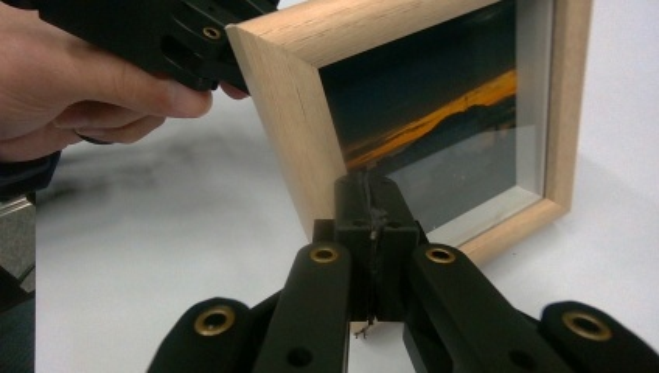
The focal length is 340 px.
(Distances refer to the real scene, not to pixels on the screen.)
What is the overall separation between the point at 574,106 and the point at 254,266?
0.521ft

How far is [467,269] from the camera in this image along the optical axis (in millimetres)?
67

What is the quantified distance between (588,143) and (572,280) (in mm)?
95

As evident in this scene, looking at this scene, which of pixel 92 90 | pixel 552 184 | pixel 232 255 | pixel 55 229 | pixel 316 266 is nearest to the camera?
pixel 316 266

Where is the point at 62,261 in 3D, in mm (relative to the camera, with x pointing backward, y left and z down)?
(-183, 145, 41)

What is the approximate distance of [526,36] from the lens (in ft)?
0.434

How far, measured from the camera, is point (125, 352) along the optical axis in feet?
0.494

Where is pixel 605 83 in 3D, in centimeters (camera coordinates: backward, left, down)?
(-23.2, -19.1, -7.1)

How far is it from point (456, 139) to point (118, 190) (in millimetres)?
200

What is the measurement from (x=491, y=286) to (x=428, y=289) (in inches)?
0.45

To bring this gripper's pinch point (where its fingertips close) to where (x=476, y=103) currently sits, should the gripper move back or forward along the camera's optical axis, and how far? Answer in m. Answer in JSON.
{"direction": "forward", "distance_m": 0.026}

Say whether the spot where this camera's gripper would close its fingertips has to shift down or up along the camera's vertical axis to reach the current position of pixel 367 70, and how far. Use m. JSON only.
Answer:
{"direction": "up", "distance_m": 0.038}

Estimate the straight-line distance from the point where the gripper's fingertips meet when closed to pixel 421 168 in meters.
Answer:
0.032

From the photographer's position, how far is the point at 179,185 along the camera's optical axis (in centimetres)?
20.9

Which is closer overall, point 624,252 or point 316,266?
point 316,266

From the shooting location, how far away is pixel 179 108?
13.0 cm

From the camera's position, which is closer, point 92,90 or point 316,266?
point 316,266

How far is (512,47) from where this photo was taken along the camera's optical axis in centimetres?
13.4

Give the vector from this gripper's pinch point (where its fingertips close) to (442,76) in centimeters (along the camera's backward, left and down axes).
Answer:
(-1.0, -3.2, -4.6)

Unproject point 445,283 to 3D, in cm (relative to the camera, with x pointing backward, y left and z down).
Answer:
(-6.3, -2.2, 1.8)

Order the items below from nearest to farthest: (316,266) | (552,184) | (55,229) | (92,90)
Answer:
(316,266) < (92,90) < (552,184) < (55,229)

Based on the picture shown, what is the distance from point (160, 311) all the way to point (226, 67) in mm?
120

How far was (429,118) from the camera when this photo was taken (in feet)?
0.428

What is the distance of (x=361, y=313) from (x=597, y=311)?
0.046 m

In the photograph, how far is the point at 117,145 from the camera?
0.238 meters

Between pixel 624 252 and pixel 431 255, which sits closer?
pixel 431 255

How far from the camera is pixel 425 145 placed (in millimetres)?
123
